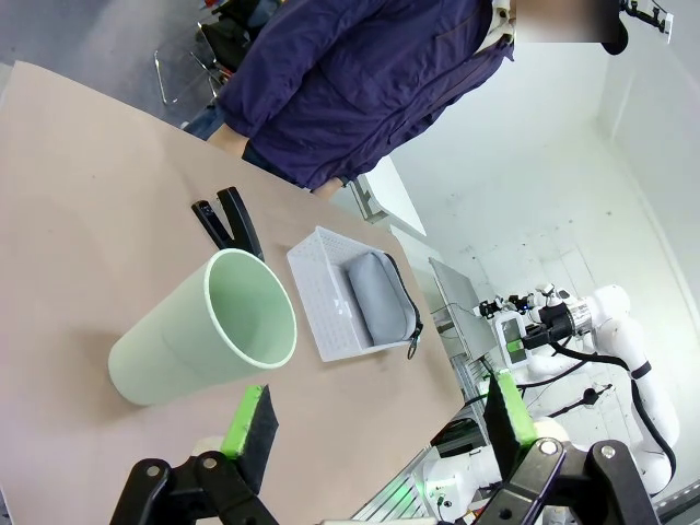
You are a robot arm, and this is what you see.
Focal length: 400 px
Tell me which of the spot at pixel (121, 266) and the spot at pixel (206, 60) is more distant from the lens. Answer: The spot at pixel (206, 60).
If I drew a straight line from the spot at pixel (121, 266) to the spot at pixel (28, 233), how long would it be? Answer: About 108 millimeters.
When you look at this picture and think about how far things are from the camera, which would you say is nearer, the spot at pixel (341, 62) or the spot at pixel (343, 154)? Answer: The spot at pixel (341, 62).
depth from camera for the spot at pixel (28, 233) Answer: About 273 millimeters.
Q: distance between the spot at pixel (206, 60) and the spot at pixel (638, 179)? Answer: About 3359 millimeters.
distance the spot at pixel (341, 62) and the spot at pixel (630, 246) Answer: About 2898 millimeters.
